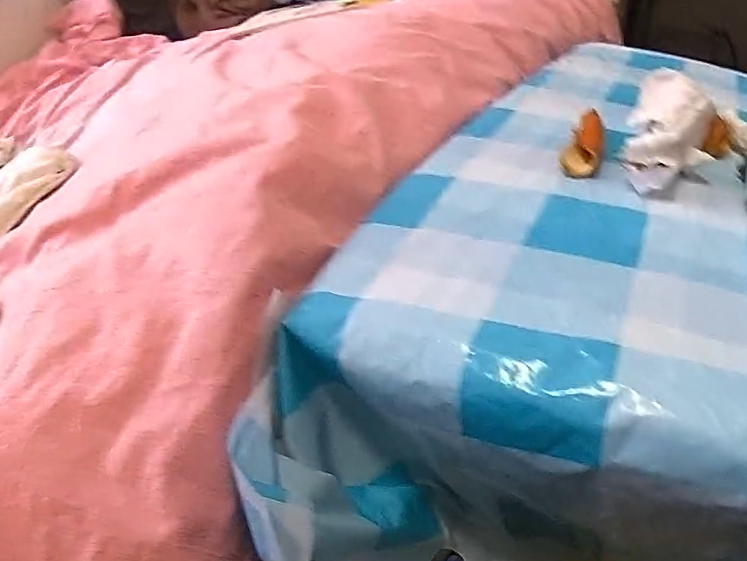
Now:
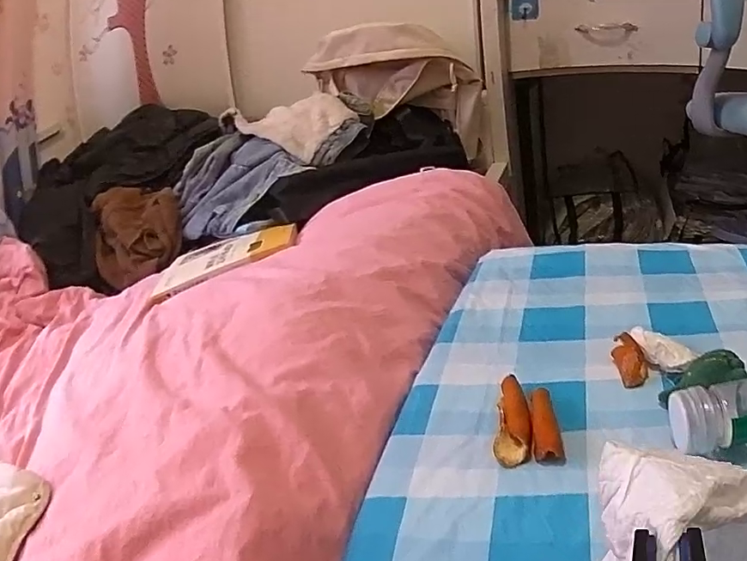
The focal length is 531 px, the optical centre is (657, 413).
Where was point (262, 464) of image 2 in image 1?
[315, 120]
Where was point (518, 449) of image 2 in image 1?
[585, 163]
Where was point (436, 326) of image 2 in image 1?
[521, 78]
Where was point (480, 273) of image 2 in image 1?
[576, 52]
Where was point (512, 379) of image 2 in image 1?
[593, 113]
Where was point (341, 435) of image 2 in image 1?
[403, 121]
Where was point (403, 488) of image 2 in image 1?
[453, 170]
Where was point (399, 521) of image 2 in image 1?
[440, 192]
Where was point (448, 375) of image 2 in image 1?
[526, 106]
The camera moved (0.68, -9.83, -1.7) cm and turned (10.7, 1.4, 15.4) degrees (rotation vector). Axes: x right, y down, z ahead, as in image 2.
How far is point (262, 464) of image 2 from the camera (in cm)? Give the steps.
Same point in image 1: (315, 120)
Lens distortion: too large to triangulate
Depth by eye ~ 25.9 cm
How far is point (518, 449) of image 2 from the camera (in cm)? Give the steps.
Same point in image 1: (585, 163)
Lens distortion: too large to triangulate
Depth by eye ~ 32.6 cm
